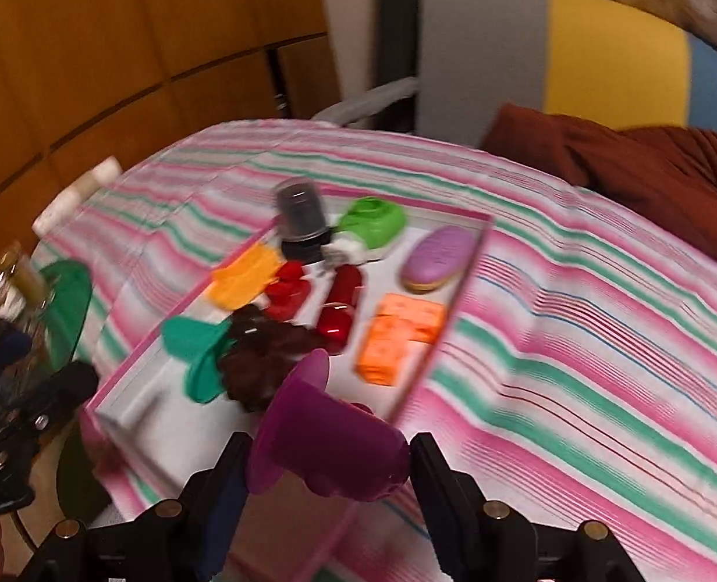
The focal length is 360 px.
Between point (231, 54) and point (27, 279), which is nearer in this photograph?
point (27, 279)

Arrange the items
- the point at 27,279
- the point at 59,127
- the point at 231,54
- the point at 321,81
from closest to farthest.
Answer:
the point at 27,279
the point at 59,127
the point at 231,54
the point at 321,81

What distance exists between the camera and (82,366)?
0.396 ft

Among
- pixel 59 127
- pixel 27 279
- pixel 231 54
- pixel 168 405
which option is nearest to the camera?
pixel 168 405

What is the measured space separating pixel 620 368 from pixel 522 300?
9.5 centimetres

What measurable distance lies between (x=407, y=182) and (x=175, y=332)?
0.995ft

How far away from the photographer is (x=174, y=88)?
2.672 ft

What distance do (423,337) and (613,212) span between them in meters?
0.318

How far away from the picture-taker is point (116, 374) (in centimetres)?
21.0

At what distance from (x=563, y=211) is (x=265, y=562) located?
1.370 ft

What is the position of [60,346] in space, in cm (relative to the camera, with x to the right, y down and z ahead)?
(-32.5, 4.8, 28.9)

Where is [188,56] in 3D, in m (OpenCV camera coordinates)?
(-0.472, -0.721, 0.803)

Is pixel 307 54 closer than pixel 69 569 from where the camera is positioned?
No

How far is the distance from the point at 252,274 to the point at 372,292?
9.9 cm

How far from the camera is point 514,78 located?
0.769 m

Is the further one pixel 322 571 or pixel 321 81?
pixel 321 81

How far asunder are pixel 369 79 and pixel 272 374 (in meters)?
1.483

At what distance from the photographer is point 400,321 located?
0.224 meters

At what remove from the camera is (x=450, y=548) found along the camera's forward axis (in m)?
0.066

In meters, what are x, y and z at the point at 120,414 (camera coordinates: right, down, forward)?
(-0.179, 0.088, 0.214)

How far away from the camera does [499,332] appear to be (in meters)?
0.241

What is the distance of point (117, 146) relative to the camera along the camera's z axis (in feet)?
2.418

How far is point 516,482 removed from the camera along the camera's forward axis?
161 millimetres
